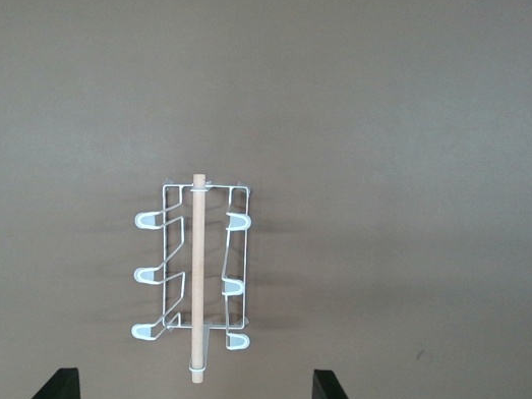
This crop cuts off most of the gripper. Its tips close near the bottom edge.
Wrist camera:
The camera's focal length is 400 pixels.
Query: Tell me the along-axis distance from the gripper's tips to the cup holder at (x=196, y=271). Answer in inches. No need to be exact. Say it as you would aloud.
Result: twelve inches
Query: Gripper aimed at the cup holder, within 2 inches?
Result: yep
